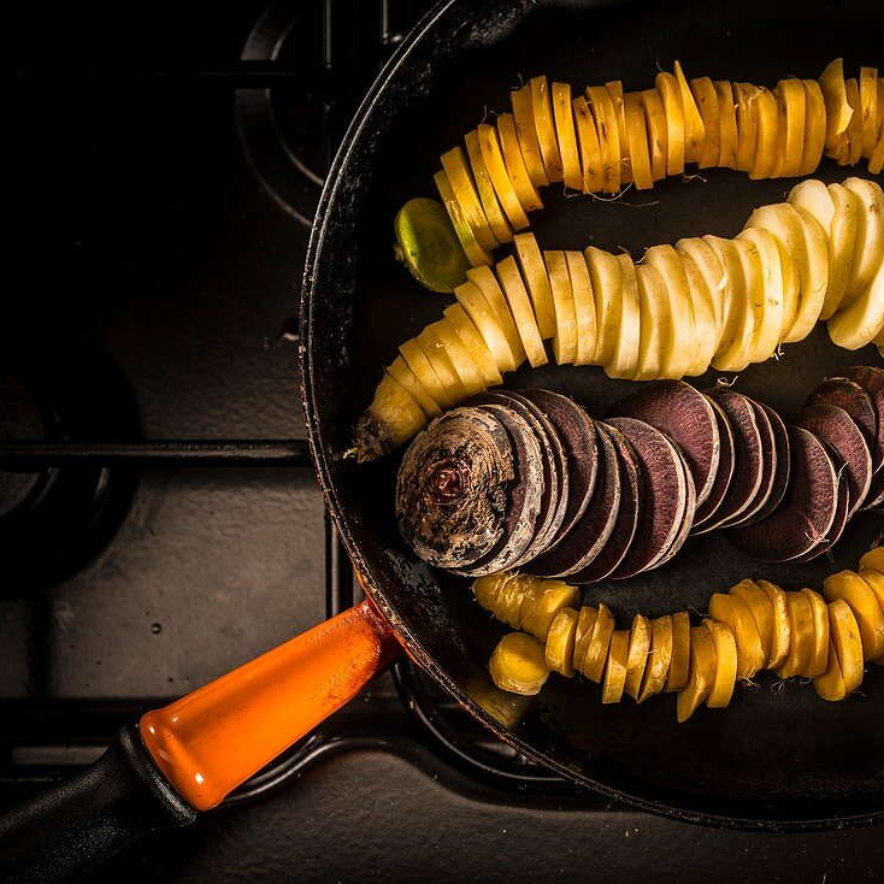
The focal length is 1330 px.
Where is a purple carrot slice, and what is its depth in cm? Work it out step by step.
Pixel: (520, 485)
Edges: (506, 569), (524, 418)
Size in the image = √((524 - 506)² + (569 - 418)²) = 152 px
True size ≈ 4.6 cm
Distance from the camera = focal length × true size / size in the image = 1330 × 4.6 / 152 = 40.2 cm
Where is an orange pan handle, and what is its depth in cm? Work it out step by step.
Pixel: (264, 705)
Edges: (163, 772), (385, 625)
Size in the image = √((385 - 163)² + (772 - 625)²) = 266 px
True size ≈ 7.5 cm
Distance from the camera = focal length × true size / size in the image = 1330 × 7.5 / 266 = 37.5 cm
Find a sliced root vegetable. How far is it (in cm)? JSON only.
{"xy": [849, 607], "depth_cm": 43.6}
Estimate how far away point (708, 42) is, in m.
0.470
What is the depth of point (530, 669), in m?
0.429
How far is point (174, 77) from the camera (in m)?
0.429
